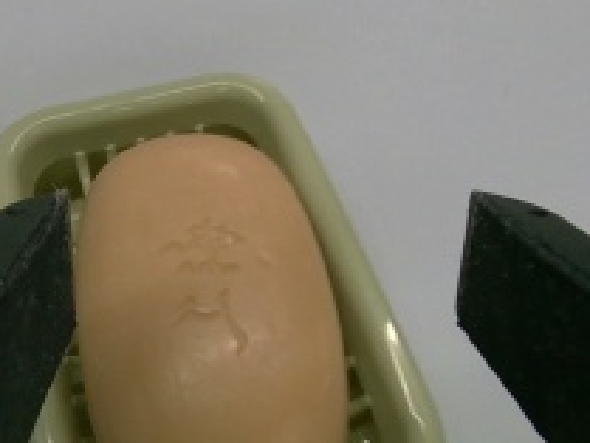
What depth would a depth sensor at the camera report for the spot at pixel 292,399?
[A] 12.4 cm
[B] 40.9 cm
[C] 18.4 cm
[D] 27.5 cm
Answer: [A]
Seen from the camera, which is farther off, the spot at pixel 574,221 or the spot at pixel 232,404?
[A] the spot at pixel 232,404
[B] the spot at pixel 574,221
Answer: [B]
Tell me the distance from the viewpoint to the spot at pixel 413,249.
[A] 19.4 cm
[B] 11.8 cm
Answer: [A]
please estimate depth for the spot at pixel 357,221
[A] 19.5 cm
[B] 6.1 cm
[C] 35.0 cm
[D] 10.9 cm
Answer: [A]
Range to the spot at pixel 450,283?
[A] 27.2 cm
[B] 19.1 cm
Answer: [B]
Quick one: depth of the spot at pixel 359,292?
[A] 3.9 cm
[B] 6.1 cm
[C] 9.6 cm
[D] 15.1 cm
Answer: [D]
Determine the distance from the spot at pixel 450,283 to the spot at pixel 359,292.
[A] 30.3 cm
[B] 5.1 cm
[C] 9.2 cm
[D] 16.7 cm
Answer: [B]
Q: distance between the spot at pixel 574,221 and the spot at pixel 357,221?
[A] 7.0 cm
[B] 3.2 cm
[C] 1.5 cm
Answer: [A]
